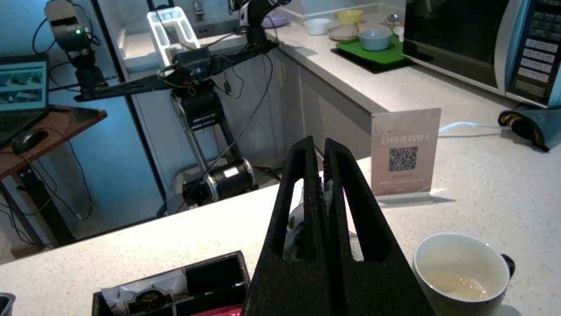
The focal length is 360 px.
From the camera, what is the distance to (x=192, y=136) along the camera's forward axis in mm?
1411

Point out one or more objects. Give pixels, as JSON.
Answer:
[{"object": "tea bag", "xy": [293, 227]}]

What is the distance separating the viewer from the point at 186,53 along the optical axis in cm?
127.3

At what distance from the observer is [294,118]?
1671 mm

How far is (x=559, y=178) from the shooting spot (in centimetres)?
58.3

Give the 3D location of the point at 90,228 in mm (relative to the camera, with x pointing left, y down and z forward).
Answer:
(931, 346, 1768)

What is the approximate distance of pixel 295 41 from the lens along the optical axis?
145.3 centimetres

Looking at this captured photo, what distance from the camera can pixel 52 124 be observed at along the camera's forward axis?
1.149 meters

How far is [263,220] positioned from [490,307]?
34.8 cm

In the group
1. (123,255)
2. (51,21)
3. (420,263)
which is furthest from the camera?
(51,21)

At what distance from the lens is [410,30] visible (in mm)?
1023

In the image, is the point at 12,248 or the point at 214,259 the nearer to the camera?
the point at 214,259

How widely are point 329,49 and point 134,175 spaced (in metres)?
1.071

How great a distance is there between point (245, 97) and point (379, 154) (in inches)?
48.43

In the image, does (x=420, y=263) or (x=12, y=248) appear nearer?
(x=420, y=263)

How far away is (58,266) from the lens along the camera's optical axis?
55.4 centimetres

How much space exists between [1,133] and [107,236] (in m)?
0.756

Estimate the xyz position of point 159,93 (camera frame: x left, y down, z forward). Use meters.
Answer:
(0.535, -0.287, 1.615)
